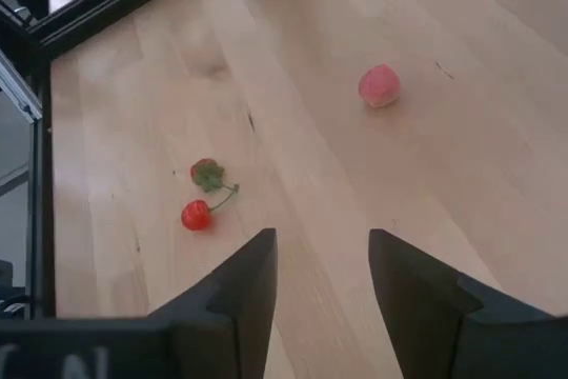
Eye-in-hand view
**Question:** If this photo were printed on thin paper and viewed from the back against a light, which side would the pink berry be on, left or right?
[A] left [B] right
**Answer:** A

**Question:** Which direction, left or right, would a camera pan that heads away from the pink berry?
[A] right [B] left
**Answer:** B

